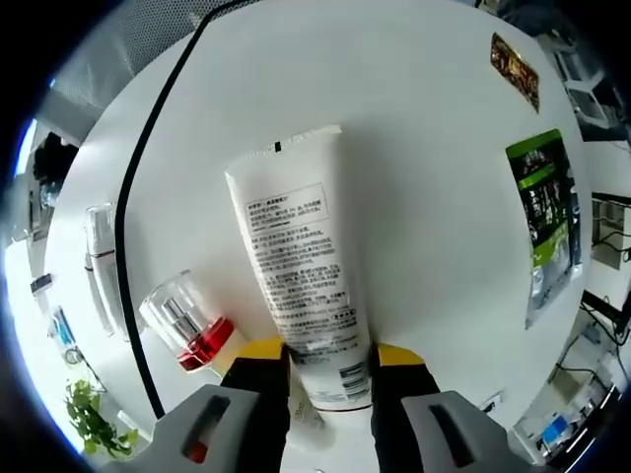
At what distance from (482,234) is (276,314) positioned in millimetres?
122

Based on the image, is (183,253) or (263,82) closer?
(263,82)

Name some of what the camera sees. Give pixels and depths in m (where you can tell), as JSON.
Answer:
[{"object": "green packet", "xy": [542, 222]}, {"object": "slim white bottle", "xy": [102, 258]}, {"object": "small dark gold sachet", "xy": [516, 71]}, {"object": "black cable", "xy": [120, 215]}, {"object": "white bench", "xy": [414, 148], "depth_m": 0.091}, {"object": "white tube", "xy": [296, 286], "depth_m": 0.086}]

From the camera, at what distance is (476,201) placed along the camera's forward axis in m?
0.10

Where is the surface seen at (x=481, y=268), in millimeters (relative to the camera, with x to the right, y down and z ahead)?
(95, 13, 104)

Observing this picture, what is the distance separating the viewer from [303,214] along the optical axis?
8.1 cm

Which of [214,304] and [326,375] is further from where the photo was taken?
[214,304]

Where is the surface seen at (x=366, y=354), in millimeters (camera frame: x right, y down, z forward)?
(19, 54, 94)

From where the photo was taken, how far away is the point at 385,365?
82 millimetres

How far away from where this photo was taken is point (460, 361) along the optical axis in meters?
0.12

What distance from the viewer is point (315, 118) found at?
0.09 metres

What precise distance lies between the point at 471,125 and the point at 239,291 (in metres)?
0.17

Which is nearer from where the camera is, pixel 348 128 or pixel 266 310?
pixel 348 128

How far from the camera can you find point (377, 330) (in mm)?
115

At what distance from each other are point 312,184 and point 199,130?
8.2 centimetres

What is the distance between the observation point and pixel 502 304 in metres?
0.11

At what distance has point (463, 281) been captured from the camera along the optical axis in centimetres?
10.6
